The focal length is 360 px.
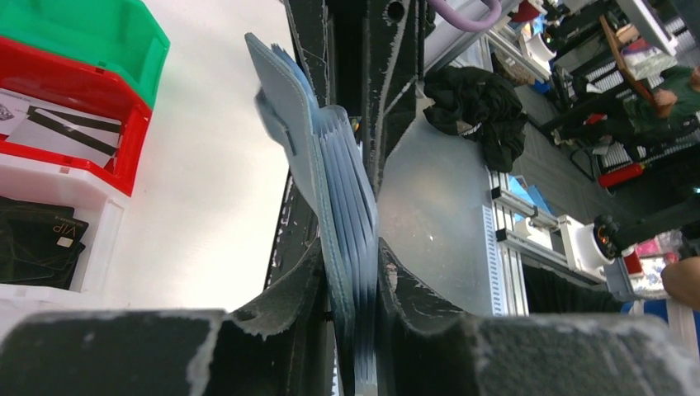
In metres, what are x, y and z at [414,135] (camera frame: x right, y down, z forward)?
(0.130, -0.139, 0.783)

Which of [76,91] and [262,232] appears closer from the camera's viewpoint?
[76,91]

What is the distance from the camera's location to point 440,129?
2.764ft

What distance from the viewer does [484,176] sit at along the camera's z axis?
2.900 ft

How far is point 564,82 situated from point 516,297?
4.06 m

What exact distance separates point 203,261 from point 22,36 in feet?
1.10

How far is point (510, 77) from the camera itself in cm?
142.7

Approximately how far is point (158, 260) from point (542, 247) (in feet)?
2.70

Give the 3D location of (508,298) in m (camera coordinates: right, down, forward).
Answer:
(0.326, 0.211, 0.755)

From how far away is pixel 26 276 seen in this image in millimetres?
334

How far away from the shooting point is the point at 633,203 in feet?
12.42

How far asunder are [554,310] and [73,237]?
104.8cm

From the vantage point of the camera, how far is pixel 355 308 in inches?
4.44

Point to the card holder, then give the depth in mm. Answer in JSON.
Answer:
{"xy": [330, 181], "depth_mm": 114}

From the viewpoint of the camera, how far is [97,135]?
16.43 inches

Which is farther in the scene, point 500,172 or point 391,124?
point 500,172

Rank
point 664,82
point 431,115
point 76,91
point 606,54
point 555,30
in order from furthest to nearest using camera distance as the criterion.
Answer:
point 606,54, point 664,82, point 555,30, point 431,115, point 76,91

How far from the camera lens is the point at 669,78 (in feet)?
10.10
